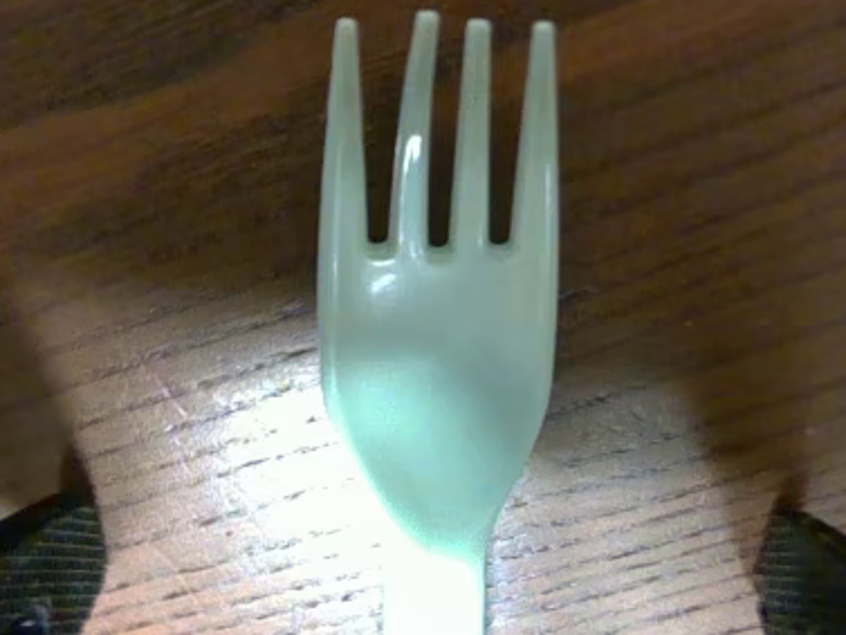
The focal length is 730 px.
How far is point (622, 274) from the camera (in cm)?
8.2
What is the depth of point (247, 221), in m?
0.080
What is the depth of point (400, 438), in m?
0.084
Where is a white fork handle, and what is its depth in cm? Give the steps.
Location: (434, 602)
Edge pixels: (382, 617), (483, 617)
Span in pixels = 483 - 382 = 101 px
True span ≈ 1.4 cm
Depth = focal length · true span / span in pixels = 730 · 1.4 / 101 = 10.1 cm
